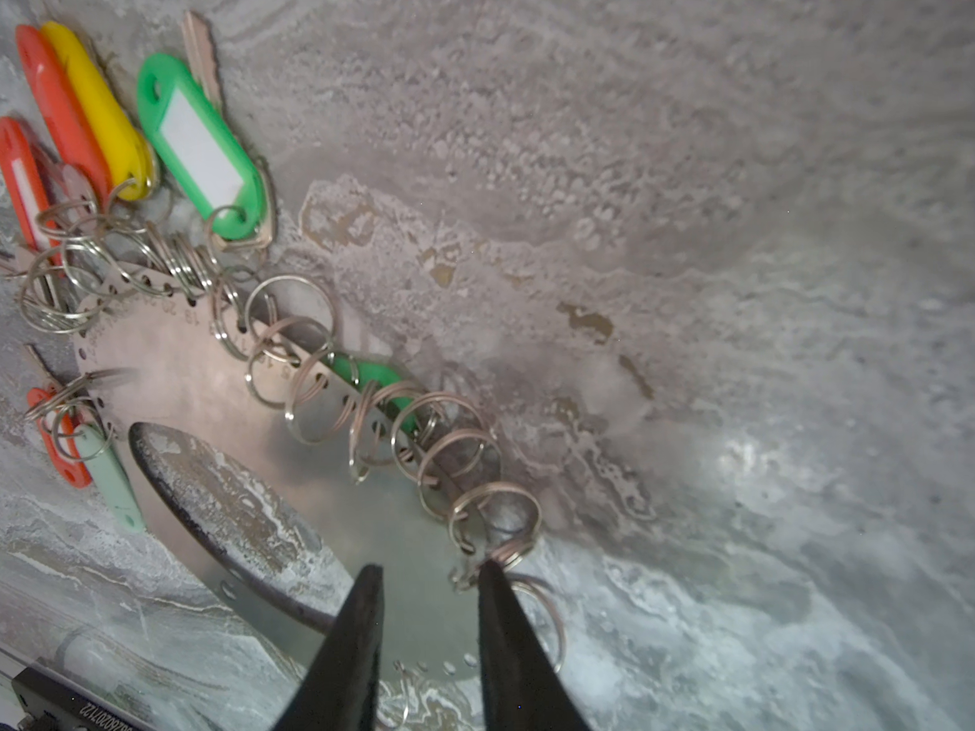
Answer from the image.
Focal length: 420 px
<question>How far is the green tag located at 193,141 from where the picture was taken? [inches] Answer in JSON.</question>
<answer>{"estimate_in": 4.3}</answer>
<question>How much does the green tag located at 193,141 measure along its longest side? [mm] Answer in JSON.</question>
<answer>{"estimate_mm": 51}</answer>
